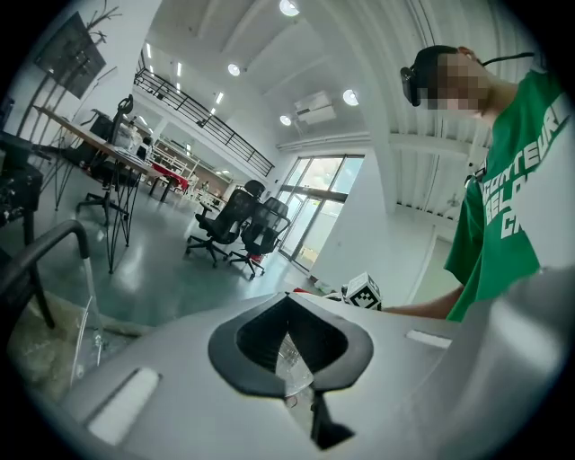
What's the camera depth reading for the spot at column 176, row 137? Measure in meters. 4.32 m
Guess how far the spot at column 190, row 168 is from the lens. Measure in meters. 5.15 m
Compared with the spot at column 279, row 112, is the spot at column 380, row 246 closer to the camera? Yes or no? yes
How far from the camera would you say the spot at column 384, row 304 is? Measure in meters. 2.21 m
